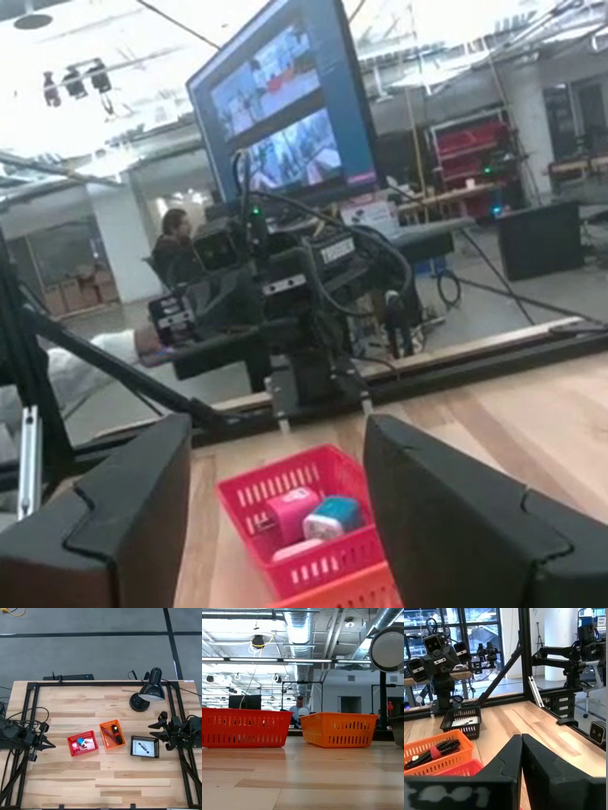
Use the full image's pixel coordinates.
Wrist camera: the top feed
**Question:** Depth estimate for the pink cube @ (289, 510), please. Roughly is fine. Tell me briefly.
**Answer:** Close to 0.49 m.

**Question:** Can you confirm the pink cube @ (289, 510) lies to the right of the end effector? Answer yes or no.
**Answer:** yes

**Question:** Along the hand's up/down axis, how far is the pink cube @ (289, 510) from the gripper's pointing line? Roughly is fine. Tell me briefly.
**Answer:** Approximately 0.25 m down.

